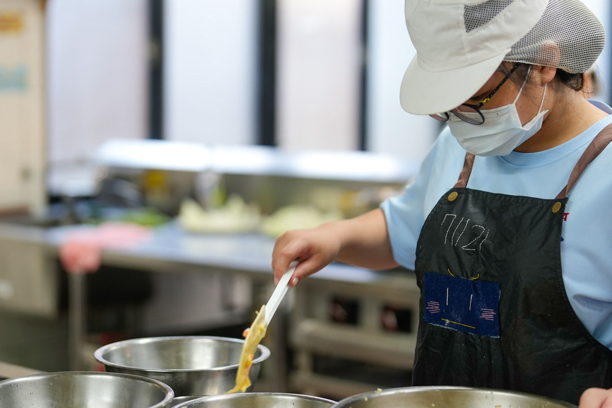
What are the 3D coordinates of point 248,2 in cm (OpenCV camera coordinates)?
(-35, -120, 589)

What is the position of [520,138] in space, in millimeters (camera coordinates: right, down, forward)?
(343, -105, 1585)

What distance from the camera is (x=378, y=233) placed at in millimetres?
1922

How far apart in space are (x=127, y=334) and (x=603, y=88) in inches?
91.3

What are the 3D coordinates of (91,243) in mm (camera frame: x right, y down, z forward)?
(-830, 153, 3833)

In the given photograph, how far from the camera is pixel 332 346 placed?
329 centimetres

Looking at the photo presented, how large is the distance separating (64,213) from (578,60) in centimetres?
335

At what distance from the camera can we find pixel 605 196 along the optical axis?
1524mm

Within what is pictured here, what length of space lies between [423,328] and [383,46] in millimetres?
5096

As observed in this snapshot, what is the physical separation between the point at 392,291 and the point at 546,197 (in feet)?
4.98

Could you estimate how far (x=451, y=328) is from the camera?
66.7 inches

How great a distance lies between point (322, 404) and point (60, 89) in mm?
3711

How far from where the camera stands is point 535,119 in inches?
61.6

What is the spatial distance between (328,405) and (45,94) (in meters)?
3.42

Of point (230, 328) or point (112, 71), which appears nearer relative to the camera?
point (230, 328)

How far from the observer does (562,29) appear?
155 centimetres

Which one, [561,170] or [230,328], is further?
[230,328]

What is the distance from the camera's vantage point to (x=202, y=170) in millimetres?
4590

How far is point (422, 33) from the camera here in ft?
5.08

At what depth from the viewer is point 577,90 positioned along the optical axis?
64.6 inches

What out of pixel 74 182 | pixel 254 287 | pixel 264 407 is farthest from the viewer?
pixel 74 182

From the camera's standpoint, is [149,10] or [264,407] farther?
[149,10]

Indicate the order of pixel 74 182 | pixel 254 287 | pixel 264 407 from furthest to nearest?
pixel 74 182, pixel 254 287, pixel 264 407
